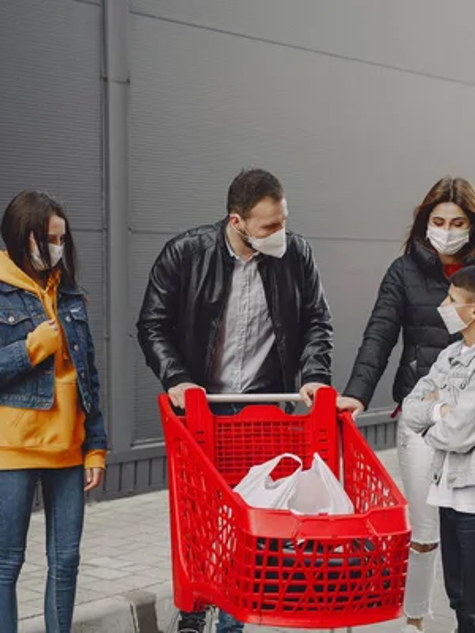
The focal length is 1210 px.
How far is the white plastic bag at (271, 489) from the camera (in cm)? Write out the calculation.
Edge pixels: (234, 491), (301, 460)
Real span ≈ 23.5 cm
Apparent span = √((301 - 234)² + (491 - 460)²) = 74 px
Distance from the camera = focal length · real span / apparent span = 1210 · 23.5 / 74 = 384.3 cm
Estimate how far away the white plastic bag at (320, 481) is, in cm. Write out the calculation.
Edge pixels: (287, 504), (352, 504)
Real span ≈ 20.5 cm
Apparent span = 352 - 287 = 65 px
Distance from the camera = focal length · real span / apparent span = 1210 · 20.5 / 65 = 381.6 cm
